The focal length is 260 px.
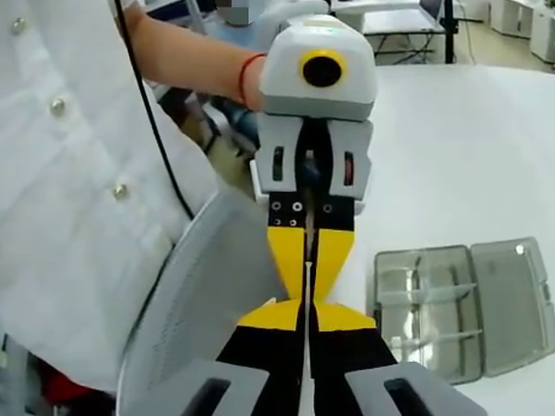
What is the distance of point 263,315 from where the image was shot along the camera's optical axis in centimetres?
9.5

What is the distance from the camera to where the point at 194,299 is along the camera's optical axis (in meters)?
0.231

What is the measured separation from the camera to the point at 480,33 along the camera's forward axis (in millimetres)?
2264

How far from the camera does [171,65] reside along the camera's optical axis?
25.8 centimetres

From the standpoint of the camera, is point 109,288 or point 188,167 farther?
point 188,167

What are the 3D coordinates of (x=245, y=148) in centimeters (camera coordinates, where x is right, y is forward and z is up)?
(-16.0, 122.7, 28.8)

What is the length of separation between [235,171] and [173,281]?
58.94 inches

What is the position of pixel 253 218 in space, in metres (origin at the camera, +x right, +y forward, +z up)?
(-0.026, 0.286, -0.012)

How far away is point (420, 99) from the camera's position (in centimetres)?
48.4

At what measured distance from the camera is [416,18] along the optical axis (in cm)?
59.9

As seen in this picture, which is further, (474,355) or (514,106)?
(514,106)

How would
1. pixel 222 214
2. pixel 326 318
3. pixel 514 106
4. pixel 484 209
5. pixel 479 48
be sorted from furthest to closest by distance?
pixel 479 48, pixel 514 106, pixel 484 209, pixel 222 214, pixel 326 318

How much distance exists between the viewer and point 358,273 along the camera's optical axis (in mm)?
308

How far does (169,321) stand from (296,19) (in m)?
0.262

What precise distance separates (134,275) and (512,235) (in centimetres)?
45.2

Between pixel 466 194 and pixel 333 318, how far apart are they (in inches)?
13.78

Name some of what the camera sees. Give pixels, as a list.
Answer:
- shirt (30, 134)

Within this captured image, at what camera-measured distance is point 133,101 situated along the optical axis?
19.3cm
